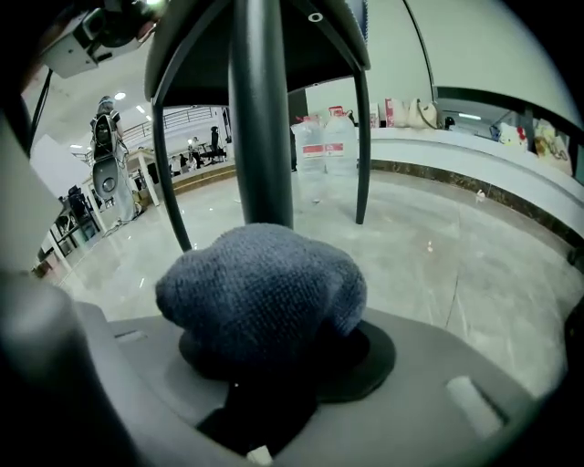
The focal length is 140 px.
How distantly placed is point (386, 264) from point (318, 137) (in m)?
1.210

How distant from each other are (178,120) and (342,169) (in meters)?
8.461

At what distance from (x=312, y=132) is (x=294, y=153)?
410 mm

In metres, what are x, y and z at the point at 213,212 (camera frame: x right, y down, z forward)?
(-0.399, -0.098, 0.676)

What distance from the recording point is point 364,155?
0.920ft

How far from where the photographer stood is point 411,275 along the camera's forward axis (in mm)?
196

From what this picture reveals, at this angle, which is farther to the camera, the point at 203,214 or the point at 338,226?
the point at 203,214

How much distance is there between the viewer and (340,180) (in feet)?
2.853

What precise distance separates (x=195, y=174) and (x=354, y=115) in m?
2.435

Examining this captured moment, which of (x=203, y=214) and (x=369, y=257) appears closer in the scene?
(x=369, y=257)

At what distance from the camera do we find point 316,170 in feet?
3.929

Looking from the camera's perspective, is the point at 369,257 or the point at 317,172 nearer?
the point at 369,257

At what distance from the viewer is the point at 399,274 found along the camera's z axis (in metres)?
0.204

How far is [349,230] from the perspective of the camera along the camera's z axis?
351 millimetres

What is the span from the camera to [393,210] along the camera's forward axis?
416mm

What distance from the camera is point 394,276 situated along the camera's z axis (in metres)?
0.203

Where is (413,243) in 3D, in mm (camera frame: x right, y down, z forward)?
(295, 29, 260)

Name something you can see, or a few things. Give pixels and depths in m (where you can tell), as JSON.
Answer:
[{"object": "cloth", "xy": [262, 292]}, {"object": "bottles", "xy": [328, 137], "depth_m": 0.919}]
